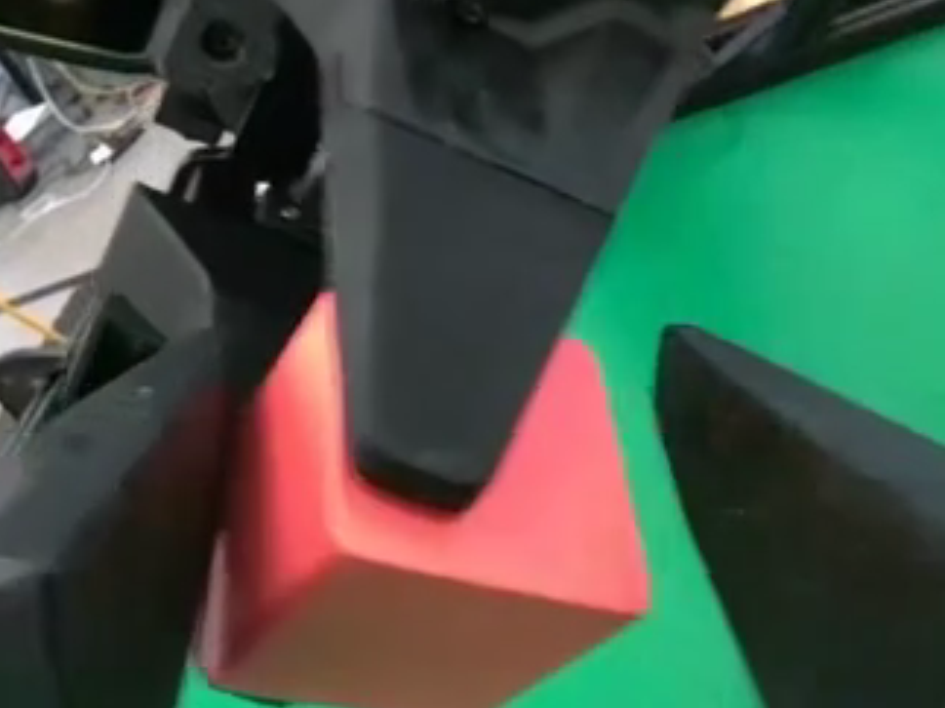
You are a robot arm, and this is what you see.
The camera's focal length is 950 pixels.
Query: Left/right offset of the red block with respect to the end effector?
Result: 0.006m to the left
